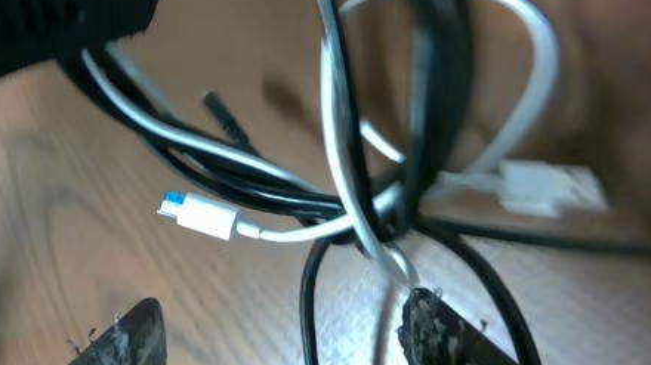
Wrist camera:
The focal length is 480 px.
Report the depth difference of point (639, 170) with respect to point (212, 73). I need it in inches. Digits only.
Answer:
-4.1
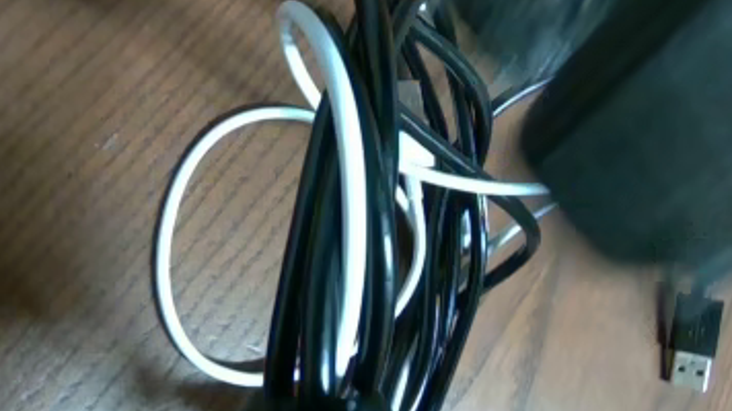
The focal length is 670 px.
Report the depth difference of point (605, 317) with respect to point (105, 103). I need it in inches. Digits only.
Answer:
3.4
